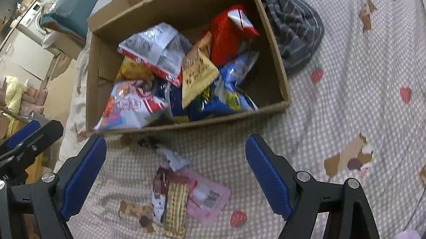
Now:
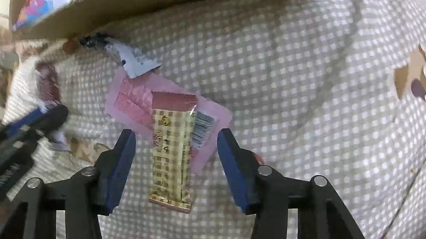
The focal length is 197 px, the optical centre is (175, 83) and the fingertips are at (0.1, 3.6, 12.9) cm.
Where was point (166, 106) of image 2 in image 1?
[193, 187]
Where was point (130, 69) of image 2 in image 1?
[173, 165]
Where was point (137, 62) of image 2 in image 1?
[176, 161]
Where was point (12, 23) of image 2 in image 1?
[91, 124]
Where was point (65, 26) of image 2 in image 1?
[127, 132]
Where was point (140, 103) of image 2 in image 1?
[177, 184]
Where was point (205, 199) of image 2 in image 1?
[212, 238]
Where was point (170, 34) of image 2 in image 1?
[197, 145]
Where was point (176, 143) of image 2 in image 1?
[197, 207]
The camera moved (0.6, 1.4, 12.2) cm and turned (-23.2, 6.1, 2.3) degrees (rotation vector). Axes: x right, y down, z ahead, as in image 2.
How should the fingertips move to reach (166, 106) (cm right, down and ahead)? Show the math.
Match in image 1: (193, 187)
Lens distortion: too large to triangulate
Depth by eye ≈ 14.8 cm
Right of the camera = (x - centre x) · depth / focal length = (166 - 175) · 14.8 / 197 = -0.7 cm
Down from the camera = (y - centre y) · depth / focal length = (106 - 83) · 14.8 / 197 = 1.7 cm
From the fingertips = (right, down, depth) - fingertips = (-0.7, 1.7, 14.8) - (0.1, 3.6, 12.9) = (-0.8, -1.9, 1.9) cm
Would closing now pinch that exact spot? no
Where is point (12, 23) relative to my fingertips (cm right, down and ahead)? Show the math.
Match in image 1: (91, 124)
Lens distortion: too large to triangulate
Depth by eye ≈ 14.9 cm
Right of the camera ≈ -17.4 cm
Down from the camera ≈ -6.5 cm
From the fingertips = (right, down, depth) - fingertips = (-17.4, -6.5, 14.9) - (0.1, 3.6, 12.9) = (-17.5, -10.1, 2.0) cm
Would closing now pinch that exact spot? no
